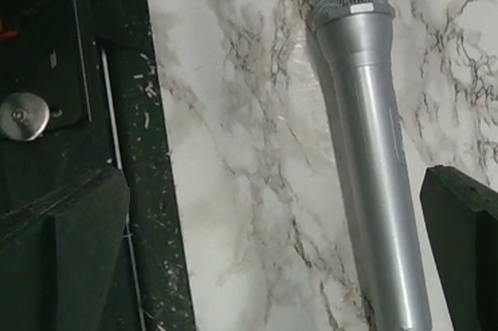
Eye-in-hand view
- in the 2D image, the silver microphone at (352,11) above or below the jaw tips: above
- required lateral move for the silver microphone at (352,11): right
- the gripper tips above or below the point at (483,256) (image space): above
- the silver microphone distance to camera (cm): 29.3
